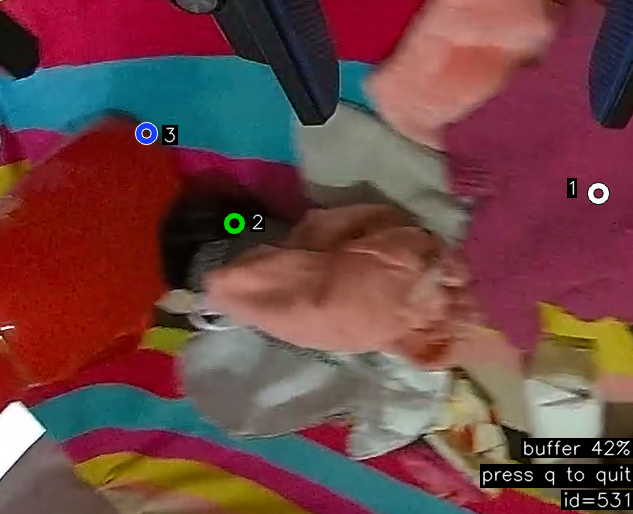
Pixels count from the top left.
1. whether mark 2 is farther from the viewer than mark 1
Yep.
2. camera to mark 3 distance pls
The distance between the camera and mark 3 comes out to 389 millimetres.
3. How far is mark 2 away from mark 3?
In the real scene, mark 2 and mark 3 are separated by 103 millimetres, point to point.
